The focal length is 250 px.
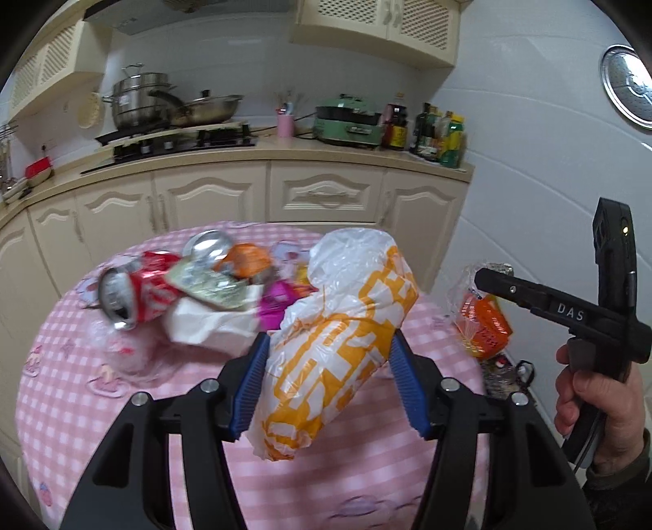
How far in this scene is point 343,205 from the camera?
0.87 m

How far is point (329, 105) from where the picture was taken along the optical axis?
802mm

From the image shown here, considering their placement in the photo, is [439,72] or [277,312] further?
[439,72]

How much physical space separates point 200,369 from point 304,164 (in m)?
0.71

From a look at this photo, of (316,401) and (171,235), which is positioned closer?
(316,401)

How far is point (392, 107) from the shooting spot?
3.072 ft

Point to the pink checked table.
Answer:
[81, 421]

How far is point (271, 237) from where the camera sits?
0.41m

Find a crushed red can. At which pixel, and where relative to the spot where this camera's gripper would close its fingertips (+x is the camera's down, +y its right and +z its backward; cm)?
[135, 294], offset (-1.9, -14.7, -1.9)

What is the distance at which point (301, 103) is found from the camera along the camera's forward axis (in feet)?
3.49

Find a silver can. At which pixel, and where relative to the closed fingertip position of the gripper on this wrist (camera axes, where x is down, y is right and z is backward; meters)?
[208, 245], offset (-0.063, -0.120, -0.100)

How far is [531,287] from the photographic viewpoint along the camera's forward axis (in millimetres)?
124

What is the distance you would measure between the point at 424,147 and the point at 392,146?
155mm

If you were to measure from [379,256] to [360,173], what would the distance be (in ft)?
2.51

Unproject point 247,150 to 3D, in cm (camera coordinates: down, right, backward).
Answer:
(-37.9, -24.9, -68.1)

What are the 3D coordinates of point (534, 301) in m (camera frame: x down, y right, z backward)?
(0.018, 0.129, -0.118)

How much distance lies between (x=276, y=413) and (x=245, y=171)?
0.77 meters

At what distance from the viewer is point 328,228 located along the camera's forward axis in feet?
2.98

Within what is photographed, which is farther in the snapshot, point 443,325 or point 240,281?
point 443,325

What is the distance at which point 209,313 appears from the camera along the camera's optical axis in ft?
0.62
